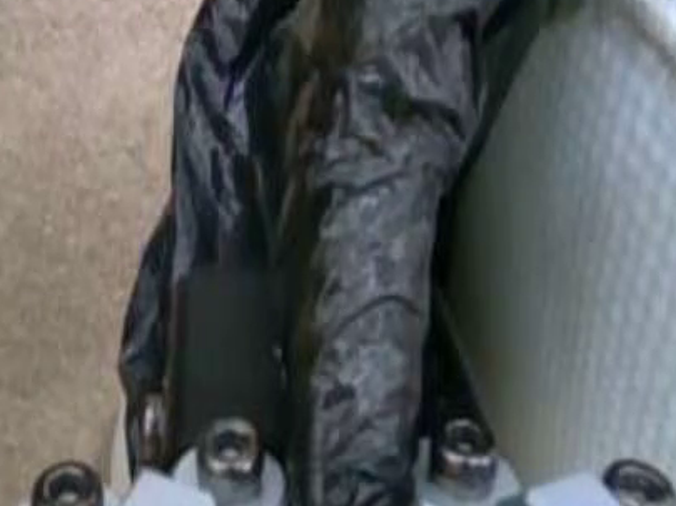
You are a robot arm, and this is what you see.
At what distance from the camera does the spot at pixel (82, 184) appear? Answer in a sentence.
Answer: The camera sees the spot at pixel (82, 184) at a depth of 38.9 cm.
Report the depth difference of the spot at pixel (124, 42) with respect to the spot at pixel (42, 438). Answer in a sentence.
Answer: The depth gap between the spot at pixel (42, 438) and the farther spot at pixel (124, 42) is 7.9 cm.
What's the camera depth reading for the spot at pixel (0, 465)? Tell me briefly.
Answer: The spot at pixel (0, 465) sits 33.4 cm from the camera.
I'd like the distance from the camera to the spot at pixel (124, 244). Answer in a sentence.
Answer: The spot at pixel (124, 244) is at a depth of 38.6 cm.
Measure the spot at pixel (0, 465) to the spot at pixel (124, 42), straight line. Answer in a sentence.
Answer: The real-world distance between the spot at pixel (0, 465) and the spot at pixel (124, 42) is approximately 17.9 cm.
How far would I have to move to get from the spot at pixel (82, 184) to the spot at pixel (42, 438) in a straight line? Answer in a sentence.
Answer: The segment joining the spot at pixel (82, 184) and the spot at pixel (42, 438) has a length of 9.7 cm.
